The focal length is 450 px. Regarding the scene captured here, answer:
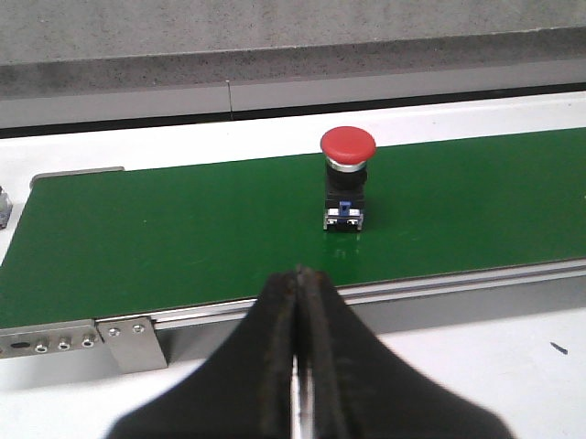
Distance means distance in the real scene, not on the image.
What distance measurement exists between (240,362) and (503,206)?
13.41 inches

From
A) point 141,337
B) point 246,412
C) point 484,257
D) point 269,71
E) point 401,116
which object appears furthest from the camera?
point 401,116

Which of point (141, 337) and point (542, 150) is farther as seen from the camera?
point (542, 150)

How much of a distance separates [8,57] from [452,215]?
1.591ft

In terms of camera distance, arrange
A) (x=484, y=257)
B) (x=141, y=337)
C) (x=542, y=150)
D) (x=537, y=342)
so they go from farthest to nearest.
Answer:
(x=542, y=150), (x=537, y=342), (x=484, y=257), (x=141, y=337)

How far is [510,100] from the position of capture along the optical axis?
23.69 inches

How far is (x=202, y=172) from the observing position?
398mm

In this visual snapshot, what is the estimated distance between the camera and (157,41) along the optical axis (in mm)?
518

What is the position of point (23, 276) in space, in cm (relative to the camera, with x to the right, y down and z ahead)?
(-19.0, 5.4, 31.8)

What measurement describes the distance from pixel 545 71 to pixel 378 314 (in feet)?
1.435

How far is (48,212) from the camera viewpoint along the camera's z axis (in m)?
0.363

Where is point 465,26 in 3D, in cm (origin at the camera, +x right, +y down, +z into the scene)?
(20.8, -21.0, 54.7)

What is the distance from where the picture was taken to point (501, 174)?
392 millimetres

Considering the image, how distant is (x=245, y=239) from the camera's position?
34.1 centimetres

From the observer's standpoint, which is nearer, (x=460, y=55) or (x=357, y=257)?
(x=357, y=257)

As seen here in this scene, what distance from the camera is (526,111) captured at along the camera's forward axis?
0.584 meters

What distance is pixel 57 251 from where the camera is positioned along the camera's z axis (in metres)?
0.334

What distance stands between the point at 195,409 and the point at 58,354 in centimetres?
34.2

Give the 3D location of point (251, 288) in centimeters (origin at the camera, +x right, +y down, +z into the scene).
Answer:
(-2.9, 6.1, 30.9)

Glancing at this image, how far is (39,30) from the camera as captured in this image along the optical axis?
539 mm

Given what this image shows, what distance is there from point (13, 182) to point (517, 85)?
0.633 metres

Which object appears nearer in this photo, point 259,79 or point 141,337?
point 141,337
